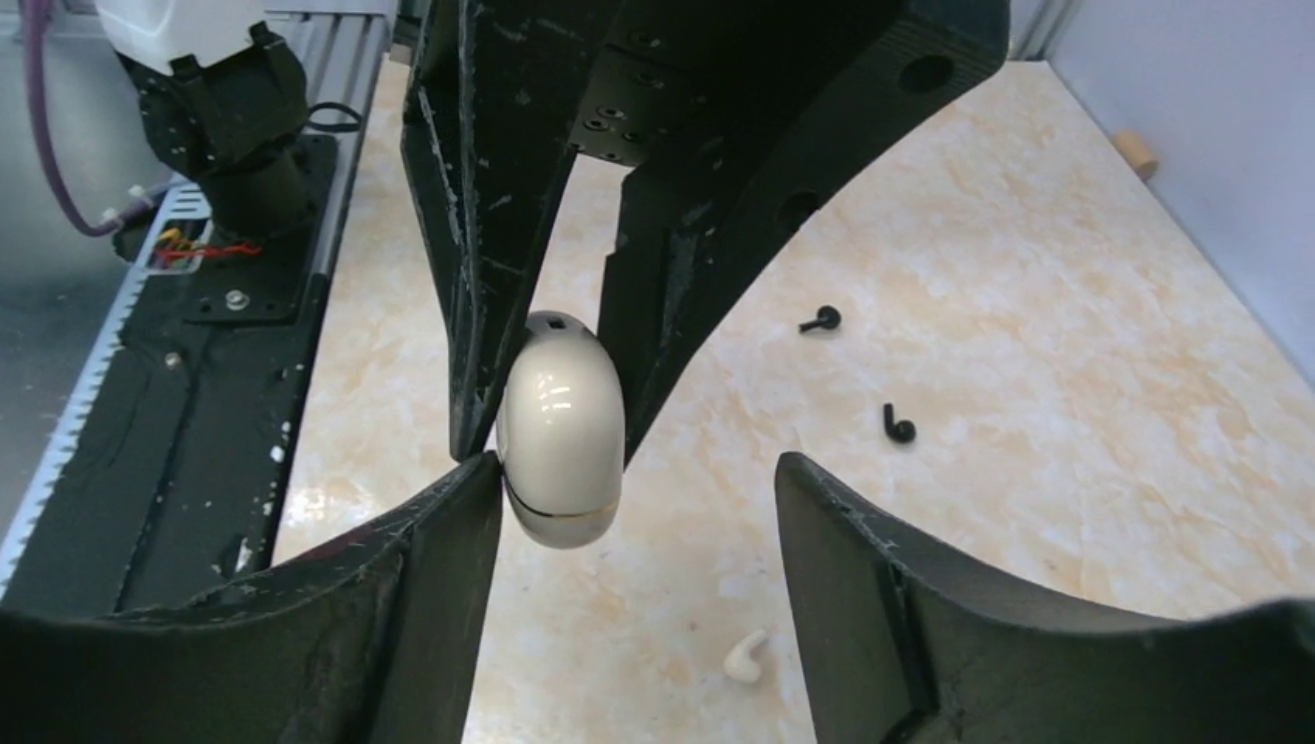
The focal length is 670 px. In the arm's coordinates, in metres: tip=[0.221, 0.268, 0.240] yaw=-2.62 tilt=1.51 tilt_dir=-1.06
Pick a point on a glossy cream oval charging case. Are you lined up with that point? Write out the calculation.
Glossy cream oval charging case: at (563, 406)
Where the gripper would land if lowered straight down: (597, 694)
Error right in the picture ≈ -0.017 m
Error up in the picture ≈ -0.003 m
Picture right, in the arm's axes = (cos(yaw), sin(yaw)) = (cos(-2.62), sin(-2.62)) = (-0.867, -0.498)
Picture up, in the arm's axes = (-sin(yaw), cos(yaw)) = (0.498, -0.867)
Move = error right × picture right + error up × picture up = -0.017 × (-0.867, -0.498) + (-0.003) × (0.498, -0.867) = (0.013, 0.011) m
Target = tip + move = (0.221, 0.268) + (0.013, 0.011) = (0.234, 0.279) m
Distance to move = √(0.013² + 0.011²) = 0.017 m
Lined up (within 0.02 m)? 0.017 < 0.02, so yes
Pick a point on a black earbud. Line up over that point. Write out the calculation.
Black earbud: at (901, 433)
Where the gripper would land if lowered straight down: (597, 694)
Error right in the picture ≈ 0.187 m
Error up in the picture ≈ 0.155 m
Picture right, in the arm's axes = (cos(yaw), sin(yaw)) = (cos(-2.62), sin(-2.62)) = (-0.867, -0.498)
Picture up, in the arm's axes = (-sin(yaw), cos(yaw)) = (0.498, -0.867)
Move = error right × picture right + error up × picture up = 0.187 × (-0.867, -0.498) + 0.155 × (0.498, -0.867) = (-0.085, -0.228) m
Target = tip + move = (0.221, 0.268) + (-0.085, -0.228) = (0.136, 0.040) m
Distance to move = √((-0.085)² + (-0.228)²) = 0.243 m
Lined up before moving (within 0.02 m)? 0.243 ≥ 0.02, so no
